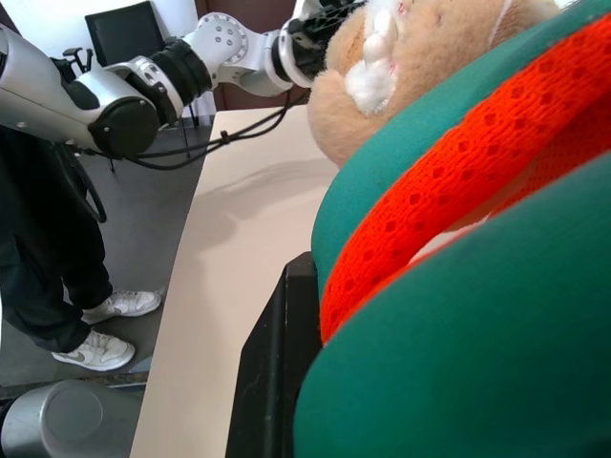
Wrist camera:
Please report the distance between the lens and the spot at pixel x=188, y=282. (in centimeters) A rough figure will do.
32 centimeters
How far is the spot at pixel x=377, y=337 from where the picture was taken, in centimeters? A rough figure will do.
5 centimeters
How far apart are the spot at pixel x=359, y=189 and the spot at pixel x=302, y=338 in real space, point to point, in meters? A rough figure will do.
0.03 meters
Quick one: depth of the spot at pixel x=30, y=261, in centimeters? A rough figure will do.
79 centimeters
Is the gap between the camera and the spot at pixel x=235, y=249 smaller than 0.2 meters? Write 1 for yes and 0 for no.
0
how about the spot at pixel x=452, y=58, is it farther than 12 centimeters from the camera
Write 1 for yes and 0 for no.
0
